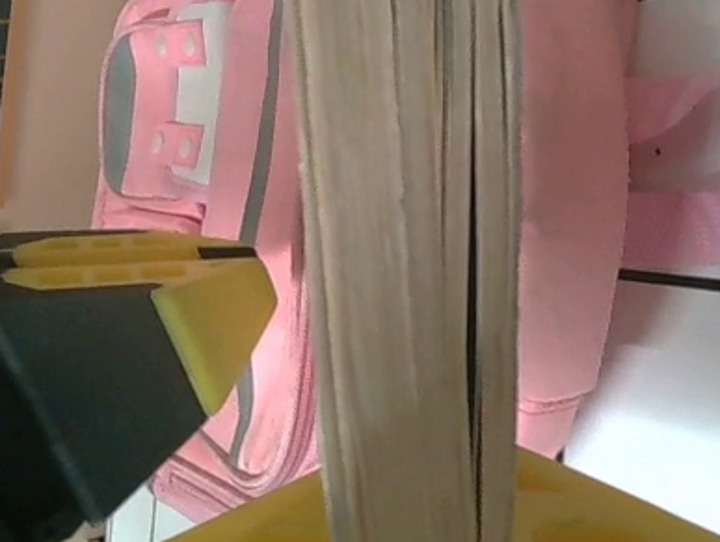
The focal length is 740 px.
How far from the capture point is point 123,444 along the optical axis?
0.578 feet

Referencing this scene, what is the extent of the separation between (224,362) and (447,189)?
5.65 inches

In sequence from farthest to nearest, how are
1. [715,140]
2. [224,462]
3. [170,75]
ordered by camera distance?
[170,75], [224,462], [715,140]

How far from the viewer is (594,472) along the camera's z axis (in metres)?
0.262

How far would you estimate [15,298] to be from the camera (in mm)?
162

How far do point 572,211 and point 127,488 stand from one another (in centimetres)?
14.2

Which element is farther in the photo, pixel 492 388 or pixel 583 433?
pixel 583 433

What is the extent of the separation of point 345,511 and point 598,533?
0.096ft

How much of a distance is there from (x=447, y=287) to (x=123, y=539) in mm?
691

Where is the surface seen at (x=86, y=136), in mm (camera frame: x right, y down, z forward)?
(-254, -126, 702)

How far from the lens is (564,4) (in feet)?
0.757

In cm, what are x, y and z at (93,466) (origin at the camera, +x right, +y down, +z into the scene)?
(-6.0, 4.4, 17.5)

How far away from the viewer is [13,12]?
662 millimetres

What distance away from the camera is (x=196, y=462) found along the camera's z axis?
375 mm

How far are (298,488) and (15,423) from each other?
112 millimetres

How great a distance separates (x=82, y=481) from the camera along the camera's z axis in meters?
0.174

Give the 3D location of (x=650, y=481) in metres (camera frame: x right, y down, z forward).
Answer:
(0.097, 0.070, 0.243)

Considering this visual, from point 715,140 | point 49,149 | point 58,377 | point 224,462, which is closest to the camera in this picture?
point 58,377

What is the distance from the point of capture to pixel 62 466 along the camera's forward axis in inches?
6.80

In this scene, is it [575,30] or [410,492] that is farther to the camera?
[575,30]

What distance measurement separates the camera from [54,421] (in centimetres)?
16.9

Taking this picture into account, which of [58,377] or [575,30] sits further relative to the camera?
[575,30]

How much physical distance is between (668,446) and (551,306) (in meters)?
0.065
